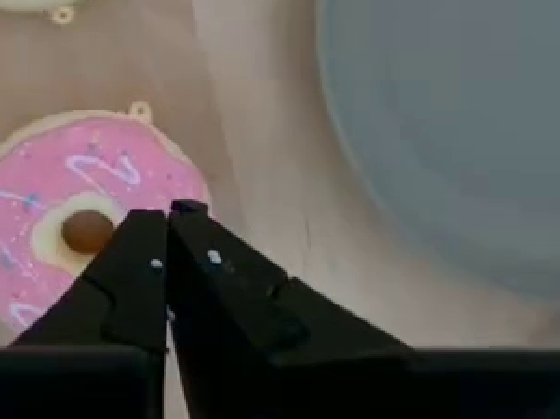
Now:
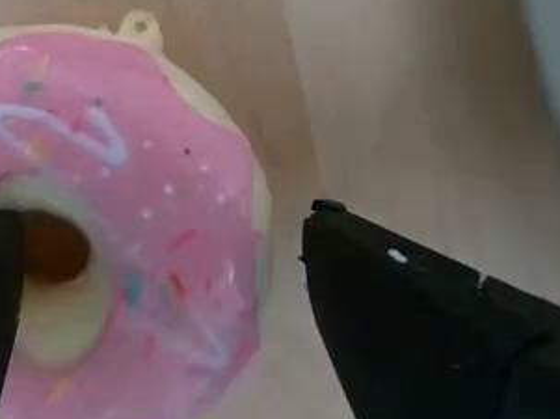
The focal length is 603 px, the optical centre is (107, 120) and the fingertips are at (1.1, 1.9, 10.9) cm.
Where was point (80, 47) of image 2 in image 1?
[114, 124]
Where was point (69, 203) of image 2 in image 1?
[110, 206]
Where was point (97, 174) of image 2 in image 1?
[125, 190]
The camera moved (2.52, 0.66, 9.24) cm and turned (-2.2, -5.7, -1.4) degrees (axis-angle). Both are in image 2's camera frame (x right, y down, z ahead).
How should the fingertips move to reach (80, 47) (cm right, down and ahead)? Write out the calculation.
Same point in image 1: (114, 124)
Lens distortion: small
With the camera's turn undone = (114, 124) rotated by (2.2, 5.7, 1.4) degrees = (174, 102)
Disparity in x = 174 - 80 = 94 px
Pixels from centre = 174 - 107 = 67 px
Depth = (focal length × move right - pixels from centre × move ahead) / disparity = (603 × 2.52 - 67 × 9.24) / 94 = (1519.56 - 619.08) / 94 = 900.48 / 94 = 9.6 cm
Right of the camera = (x - centre x) × depth / focal length = (80 - 107) × 9.6 / 603 = -0.4 cm
Down from the camera = (y - centre y) × depth / focal length = (47 - 120) × 9.6 / 603 = -1.2 cm
From the fingertips = (right, down, depth) - fingertips = (-0.4, -1.2, 9.6) - (1.1, 1.9, 10.9) = (-1.5, -3.1, -1.3) cm
Would closing now pinch that exact spot? no
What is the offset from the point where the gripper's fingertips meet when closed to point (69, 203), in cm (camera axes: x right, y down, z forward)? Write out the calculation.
Same point in image 1: (110, 206)
Lens distortion: small
With the camera's turn undone = (110, 206) rotated by (2.2, 5.7, 1.4) degrees = (168, 184)
Disparity in x = 168 - 69 = 99 px
Pixels from centre = 168 - 107 = 61 px
Depth = (focal length × move right - pixels from centre × move ahead) / disparity = (603 × 2.52 - 61 × 9.24) / 99 = (1519.56 - 563.64) / 99 = 955.92 / 99 = 9.7 cm
Right of the camera = (x - centre x) × depth / focal length = (69 - 107) × 9.7 / 603 = -0.6 cm
Down from the camera = (y - centre y) × depth / focal length = (203 - 120) × 9.7 / 603 = 1.3 cm
From the fingertips = (right, down, depth) - fingertips = (-0.6, 1.3, 9.7) - (1.1, 1.9, 10.9) = (-1.7, -0.6, -1.2) cm
Would closing now pinch that exact spot? yes
